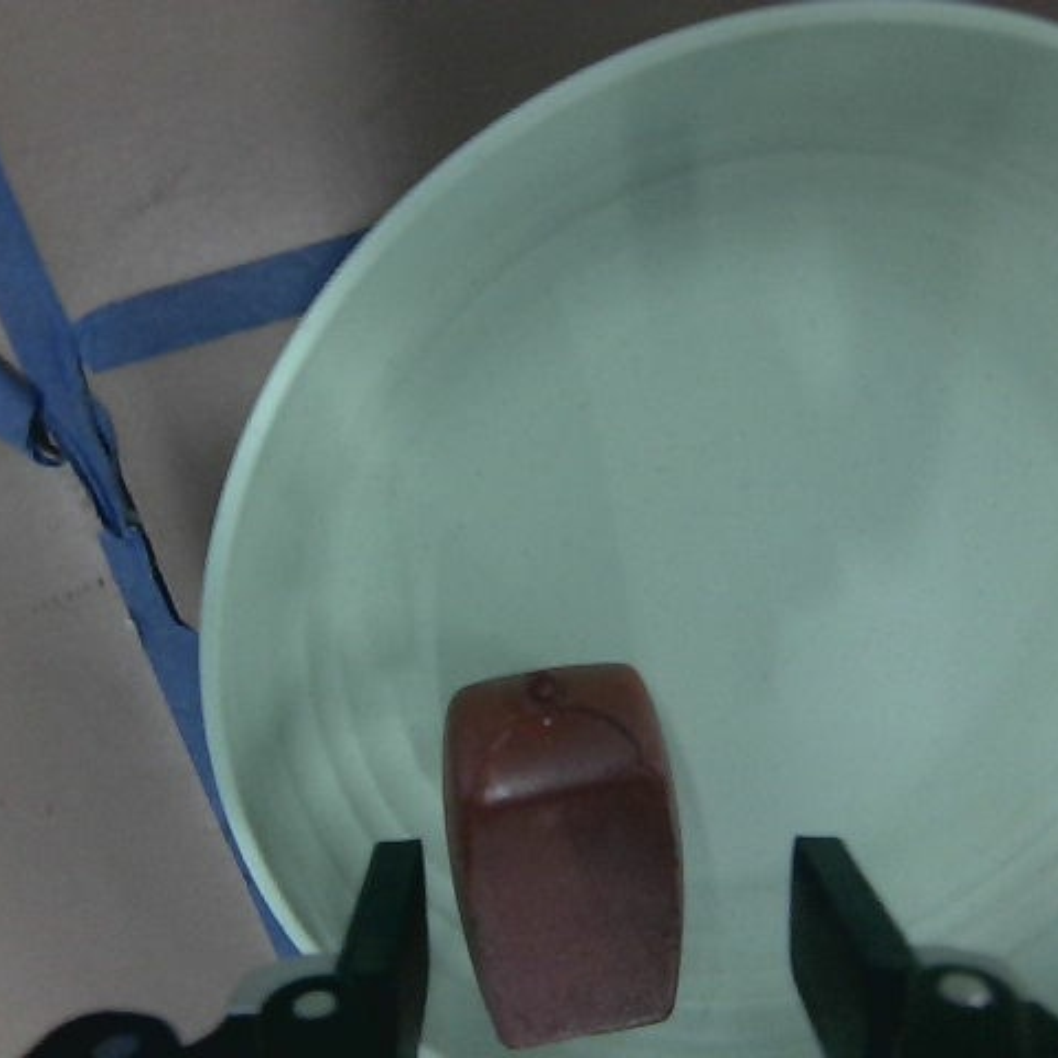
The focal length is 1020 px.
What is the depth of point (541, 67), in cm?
15.7
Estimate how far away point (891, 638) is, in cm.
19.3
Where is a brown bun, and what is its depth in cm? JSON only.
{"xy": [560, 847], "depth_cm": 14.9}
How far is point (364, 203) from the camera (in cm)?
16.0
